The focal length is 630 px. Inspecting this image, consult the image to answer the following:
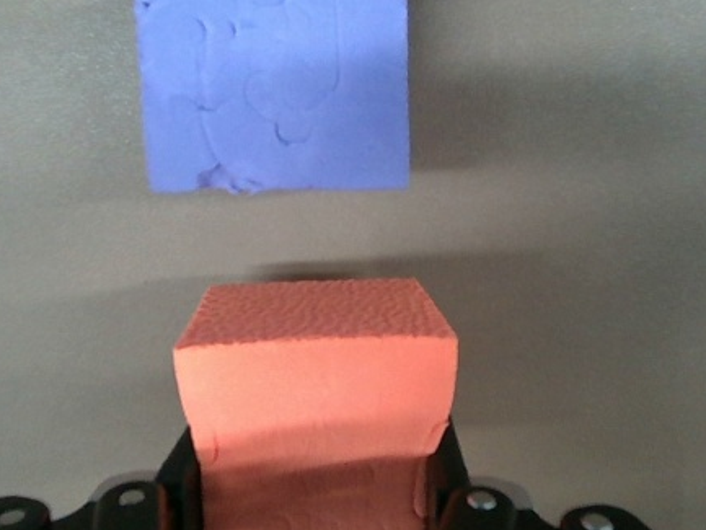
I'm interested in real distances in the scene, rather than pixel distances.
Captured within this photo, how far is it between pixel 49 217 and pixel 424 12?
0.457ft

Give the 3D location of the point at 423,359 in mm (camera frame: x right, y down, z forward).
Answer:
(15, 19, 132)

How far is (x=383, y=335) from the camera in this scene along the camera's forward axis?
13.2 centimetres

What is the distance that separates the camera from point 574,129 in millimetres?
202

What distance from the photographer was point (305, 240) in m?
0.212

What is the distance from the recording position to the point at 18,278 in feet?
0.706

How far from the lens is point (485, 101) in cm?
20.0

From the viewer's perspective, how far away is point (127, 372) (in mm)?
225

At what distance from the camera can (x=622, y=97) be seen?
200mm

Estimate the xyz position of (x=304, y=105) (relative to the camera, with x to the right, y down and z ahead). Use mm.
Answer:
(-11, -37, 143)

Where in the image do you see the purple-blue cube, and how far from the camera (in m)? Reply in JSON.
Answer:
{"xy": [273, 61], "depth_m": 0.141}

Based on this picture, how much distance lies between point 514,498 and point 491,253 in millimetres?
94

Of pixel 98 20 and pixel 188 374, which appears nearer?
pixel 188 374

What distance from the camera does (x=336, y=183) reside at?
0.148 meters

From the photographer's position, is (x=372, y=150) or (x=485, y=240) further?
(x=485, y=240)

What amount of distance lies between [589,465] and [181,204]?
174mm

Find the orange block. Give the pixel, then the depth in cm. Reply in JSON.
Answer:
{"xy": [317, 369], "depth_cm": 13.1}

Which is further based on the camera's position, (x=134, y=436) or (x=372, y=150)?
(x=134, y=436)
